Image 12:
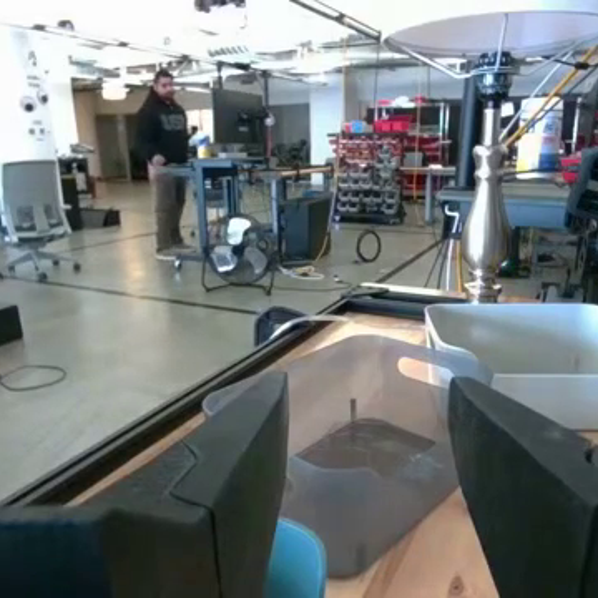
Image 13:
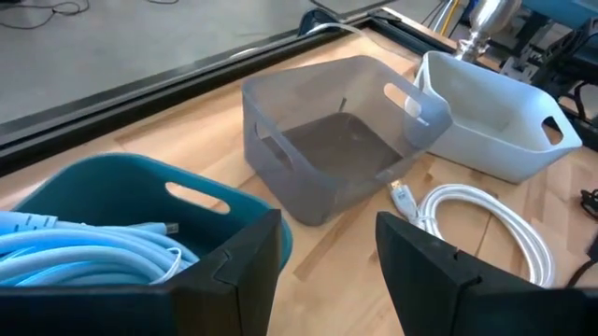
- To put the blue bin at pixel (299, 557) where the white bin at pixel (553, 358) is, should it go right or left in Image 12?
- right
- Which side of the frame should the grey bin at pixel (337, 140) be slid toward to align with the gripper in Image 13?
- left
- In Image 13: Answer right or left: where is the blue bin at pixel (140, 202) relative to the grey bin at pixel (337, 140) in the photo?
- left
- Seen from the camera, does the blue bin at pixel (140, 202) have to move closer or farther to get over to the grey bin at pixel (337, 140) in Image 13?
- farther
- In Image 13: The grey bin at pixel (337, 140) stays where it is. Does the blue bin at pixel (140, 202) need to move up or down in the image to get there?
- up
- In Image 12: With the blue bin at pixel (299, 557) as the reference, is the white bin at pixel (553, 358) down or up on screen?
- up
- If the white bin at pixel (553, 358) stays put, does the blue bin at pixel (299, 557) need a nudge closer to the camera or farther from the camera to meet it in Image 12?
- farther
